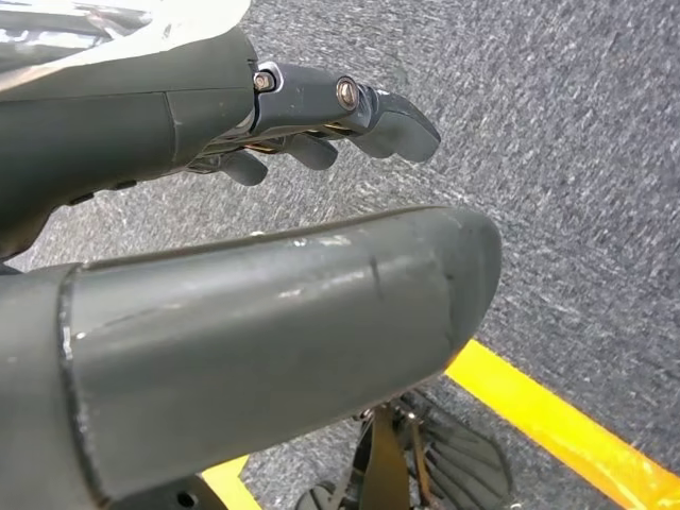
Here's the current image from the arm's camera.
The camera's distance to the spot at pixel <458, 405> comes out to 25.2 in.
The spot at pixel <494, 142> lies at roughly 27.0 in from the camera.
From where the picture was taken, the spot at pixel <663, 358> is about 20.9 in away.
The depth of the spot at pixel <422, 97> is 29.9 in.
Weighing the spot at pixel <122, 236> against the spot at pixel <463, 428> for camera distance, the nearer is the spot at pixel <463, 428>.
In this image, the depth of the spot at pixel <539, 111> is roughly 26.0 in.
